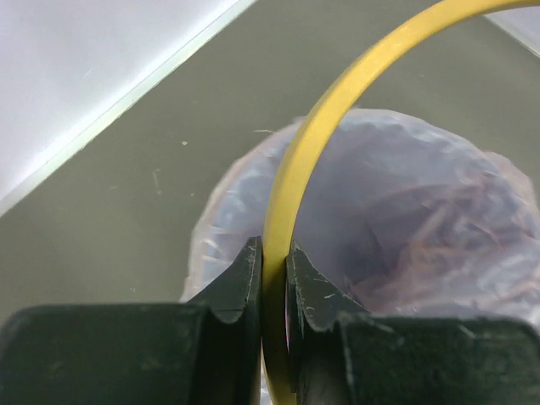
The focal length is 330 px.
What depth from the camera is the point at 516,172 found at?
25.2cm

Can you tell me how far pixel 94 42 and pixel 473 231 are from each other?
1.771ft

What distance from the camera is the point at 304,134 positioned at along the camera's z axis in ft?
0.389

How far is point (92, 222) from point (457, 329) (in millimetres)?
582

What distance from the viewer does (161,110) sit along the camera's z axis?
0.568m

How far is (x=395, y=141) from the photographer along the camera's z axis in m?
0.272

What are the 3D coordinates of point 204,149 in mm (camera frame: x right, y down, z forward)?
(-109, -88, 550)

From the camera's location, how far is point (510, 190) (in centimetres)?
25.2

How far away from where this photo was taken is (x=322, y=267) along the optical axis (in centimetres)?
44.2

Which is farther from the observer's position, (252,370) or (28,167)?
(28,167)

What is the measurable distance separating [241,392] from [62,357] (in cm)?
5.2

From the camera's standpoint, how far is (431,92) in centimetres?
55.8

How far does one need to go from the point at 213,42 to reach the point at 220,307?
2.007 feet

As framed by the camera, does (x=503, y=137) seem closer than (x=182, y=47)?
Yes

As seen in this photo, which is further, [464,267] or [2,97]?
[2,97]

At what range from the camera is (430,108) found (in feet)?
1.811

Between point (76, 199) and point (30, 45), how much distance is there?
22.7 centimetres

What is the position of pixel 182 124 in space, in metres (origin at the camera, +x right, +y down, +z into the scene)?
(-0.148, -0.132, 0.561)

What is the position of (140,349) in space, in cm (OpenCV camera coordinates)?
(-1.2, 1.4, 3.2)

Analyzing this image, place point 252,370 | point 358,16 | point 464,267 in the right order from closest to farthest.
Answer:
point 252,370 → point 464,267 → point 358,16

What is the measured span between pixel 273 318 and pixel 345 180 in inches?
8.38

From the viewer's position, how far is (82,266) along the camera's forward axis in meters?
0.514

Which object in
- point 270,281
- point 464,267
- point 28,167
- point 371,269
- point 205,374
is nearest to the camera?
point 205,374
